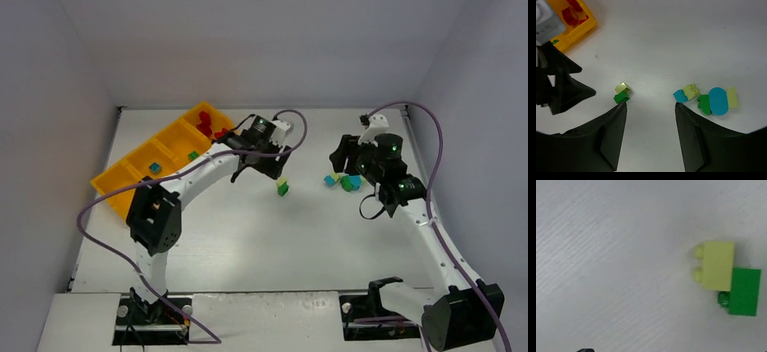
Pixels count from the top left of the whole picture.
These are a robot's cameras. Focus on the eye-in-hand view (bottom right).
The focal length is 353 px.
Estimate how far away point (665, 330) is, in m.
0.26
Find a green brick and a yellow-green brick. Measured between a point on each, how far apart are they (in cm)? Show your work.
Green brick: at (744, 291), depth ~ 23.0 cm
Yellow-green brick: at (716, 263), depth ~ 22.6 cm
Difference across the image ~ 2.6 cm
Depth difference = 23.0 - 22.6 = 0.4 cm
Total distance = sqrt(difference across the image**2 + depth difference**2) = sqrt(2.6**2 + 0.4**2) = 2.6 cm
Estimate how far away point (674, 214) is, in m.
0.25
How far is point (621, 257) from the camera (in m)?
0.25
